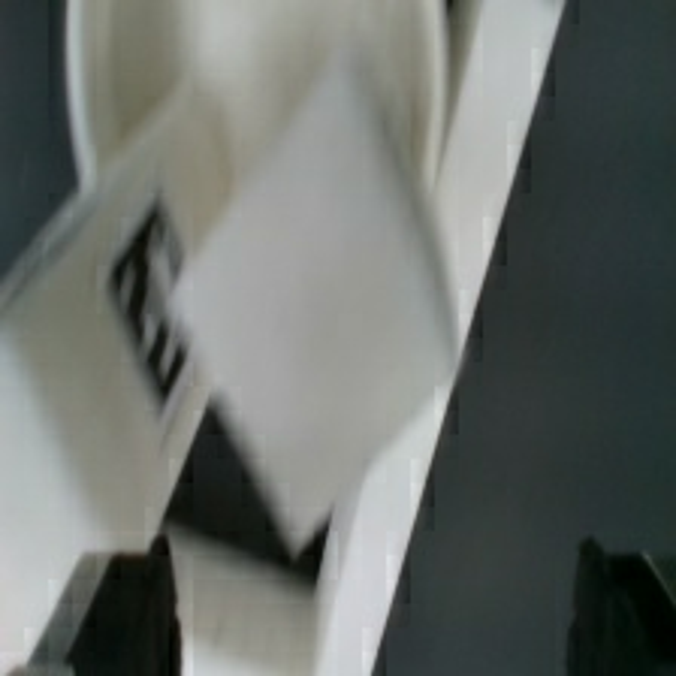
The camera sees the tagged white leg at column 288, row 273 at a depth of 3.0 inches.
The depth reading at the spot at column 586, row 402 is 7.6 inches.
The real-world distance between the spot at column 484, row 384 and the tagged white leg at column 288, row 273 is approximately 5.2 inches.
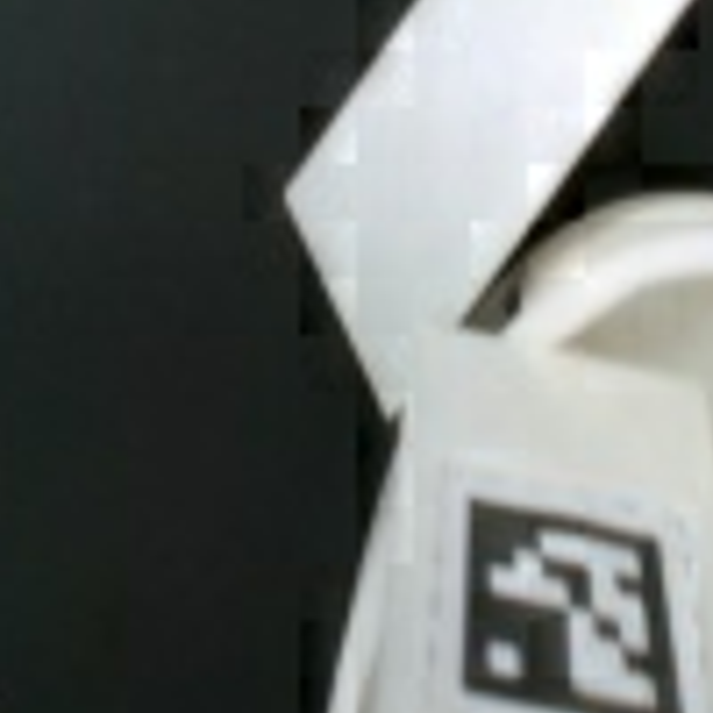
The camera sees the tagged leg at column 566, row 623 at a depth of 4.0 inches.
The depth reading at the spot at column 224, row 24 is 6.5 inches.
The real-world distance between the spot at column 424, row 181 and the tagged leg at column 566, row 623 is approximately 1.7 inches.
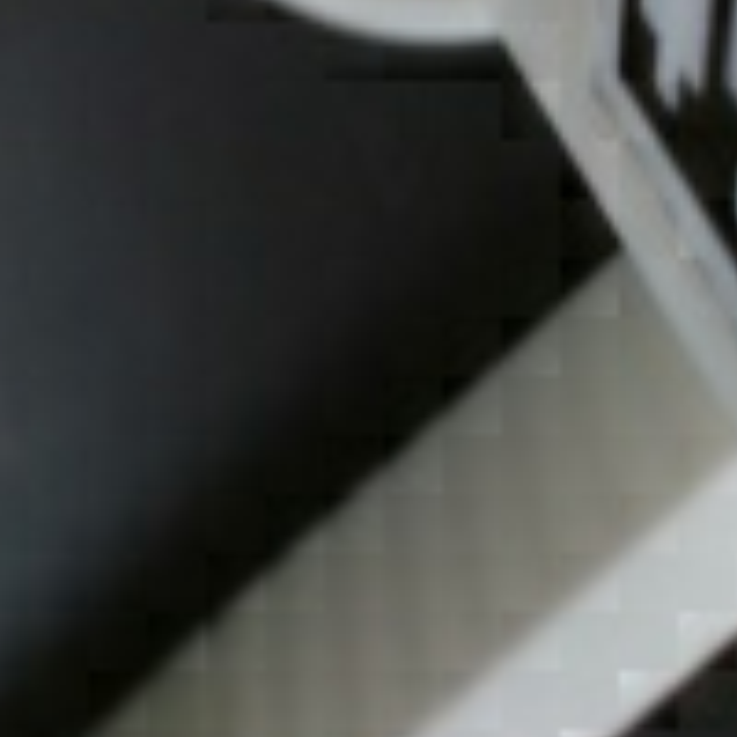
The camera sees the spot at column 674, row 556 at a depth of 6.1 inches.
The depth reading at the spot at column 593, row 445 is 6.3 inches.
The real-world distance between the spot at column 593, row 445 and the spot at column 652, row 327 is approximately 0.5 inches.
